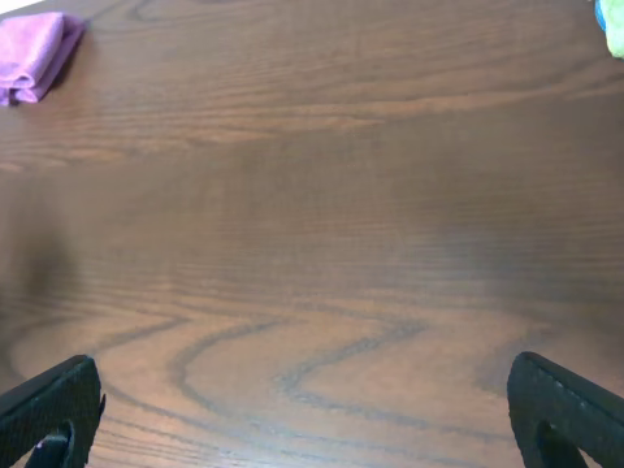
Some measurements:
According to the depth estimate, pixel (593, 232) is 0.288 m from the camera.
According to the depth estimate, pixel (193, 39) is 0.510 m from the camera.
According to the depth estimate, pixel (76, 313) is 0.394 m from the camera.
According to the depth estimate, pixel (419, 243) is 0.321 m from the camera.
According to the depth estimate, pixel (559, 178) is 0.309 m from the camera.
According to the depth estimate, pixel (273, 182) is 0.385 m from the camera.
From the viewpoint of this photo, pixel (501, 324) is 0.282 m away.
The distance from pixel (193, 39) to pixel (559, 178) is 0.431 m.
